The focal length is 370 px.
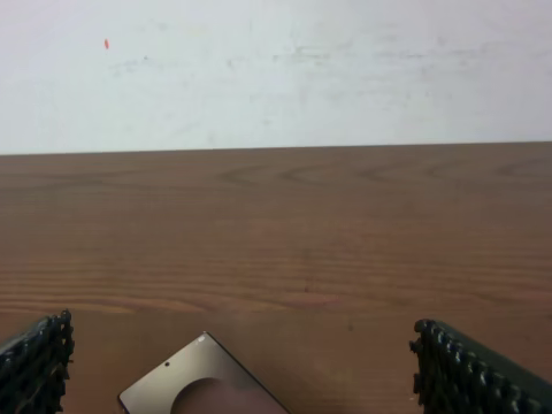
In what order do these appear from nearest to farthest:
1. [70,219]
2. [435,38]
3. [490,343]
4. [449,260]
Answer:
1. [490,343]
2. [449,260]
3. [70,219]
4. [435,38]

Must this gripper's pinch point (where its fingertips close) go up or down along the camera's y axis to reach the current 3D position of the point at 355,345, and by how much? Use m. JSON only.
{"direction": "down", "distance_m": 0.073}

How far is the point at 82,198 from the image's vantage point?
47.6 centimetres

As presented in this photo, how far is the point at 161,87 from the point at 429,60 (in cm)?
40.4

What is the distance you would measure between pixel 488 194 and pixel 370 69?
0.795 ft

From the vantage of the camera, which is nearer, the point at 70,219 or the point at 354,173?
the point at 70,219

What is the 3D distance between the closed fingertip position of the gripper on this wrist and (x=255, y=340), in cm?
21.0

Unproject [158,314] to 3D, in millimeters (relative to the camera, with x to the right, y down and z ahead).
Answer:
(-100, 91, 311)

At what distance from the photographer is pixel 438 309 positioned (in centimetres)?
32.4

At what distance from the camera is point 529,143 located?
2.111 ft

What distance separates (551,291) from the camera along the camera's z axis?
0.35 meters

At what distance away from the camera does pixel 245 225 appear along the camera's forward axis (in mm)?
427

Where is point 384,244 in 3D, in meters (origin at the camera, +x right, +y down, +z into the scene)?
(0.114, 0.039, 0.401)

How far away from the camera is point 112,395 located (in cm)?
24.9

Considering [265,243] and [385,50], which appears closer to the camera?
[265,243]

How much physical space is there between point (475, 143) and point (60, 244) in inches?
25.08

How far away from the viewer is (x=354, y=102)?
59.4cm

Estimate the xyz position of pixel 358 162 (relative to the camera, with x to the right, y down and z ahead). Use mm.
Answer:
(123, -67, 572)

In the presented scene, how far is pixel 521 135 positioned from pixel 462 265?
15.54 inches

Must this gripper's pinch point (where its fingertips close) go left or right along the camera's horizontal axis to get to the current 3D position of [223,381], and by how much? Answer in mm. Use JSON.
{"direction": "left", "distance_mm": 28}

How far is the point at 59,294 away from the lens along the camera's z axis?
0.33 m

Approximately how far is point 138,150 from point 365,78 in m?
0.38

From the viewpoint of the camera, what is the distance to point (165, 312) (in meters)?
0.31

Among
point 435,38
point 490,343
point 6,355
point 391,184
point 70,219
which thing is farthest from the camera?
point 435,38

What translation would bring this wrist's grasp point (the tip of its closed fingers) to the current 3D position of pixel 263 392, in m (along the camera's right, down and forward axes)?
(-0.001, 0.088, 0.149)

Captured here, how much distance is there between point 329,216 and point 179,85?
12.12 inches
